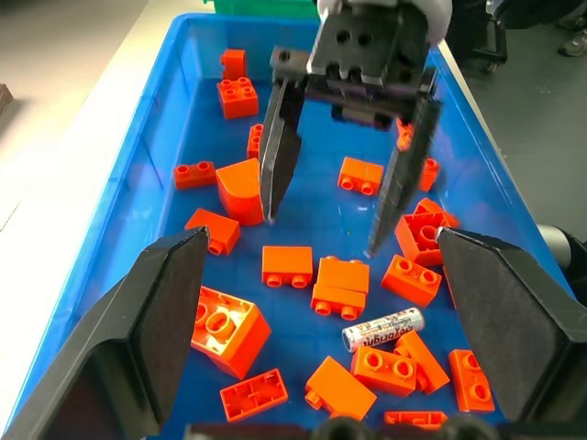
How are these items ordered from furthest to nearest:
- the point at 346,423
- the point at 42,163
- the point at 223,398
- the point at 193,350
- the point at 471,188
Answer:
the point at 42,163 > the point at 471,188 > the point at 193,350 > the point at 223,398 > the point at 346,423

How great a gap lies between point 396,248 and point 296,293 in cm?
7.3

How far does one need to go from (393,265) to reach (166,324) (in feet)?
0.530

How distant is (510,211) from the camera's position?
0.195 meters

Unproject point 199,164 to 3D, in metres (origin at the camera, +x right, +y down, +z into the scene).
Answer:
(-0.067, -0.041, 0.256)

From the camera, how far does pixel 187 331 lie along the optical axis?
0.084 meters

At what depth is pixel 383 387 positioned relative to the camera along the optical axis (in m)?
0.175

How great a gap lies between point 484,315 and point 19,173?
31.8cm

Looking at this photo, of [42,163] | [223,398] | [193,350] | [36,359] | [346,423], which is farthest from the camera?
[42,163]

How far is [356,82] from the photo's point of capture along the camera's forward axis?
0.496 feet

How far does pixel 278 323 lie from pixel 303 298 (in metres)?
0.021

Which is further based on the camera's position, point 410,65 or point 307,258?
point 307,258

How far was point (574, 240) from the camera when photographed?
37.0cm

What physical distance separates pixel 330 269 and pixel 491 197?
0.104 m

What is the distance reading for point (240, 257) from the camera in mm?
226

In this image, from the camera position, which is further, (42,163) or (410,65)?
(42,163)

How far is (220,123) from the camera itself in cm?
30.8

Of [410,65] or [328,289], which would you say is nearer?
[410,65]

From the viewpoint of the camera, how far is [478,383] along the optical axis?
17.9 centimetres

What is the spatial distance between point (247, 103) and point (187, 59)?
0.070 metres

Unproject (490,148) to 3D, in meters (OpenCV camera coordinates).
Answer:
(0.123, -0.046, 0.225)

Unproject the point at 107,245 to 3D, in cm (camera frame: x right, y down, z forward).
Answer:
(-8.8, 1.1, 16.9)

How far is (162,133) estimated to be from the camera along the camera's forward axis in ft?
0.816
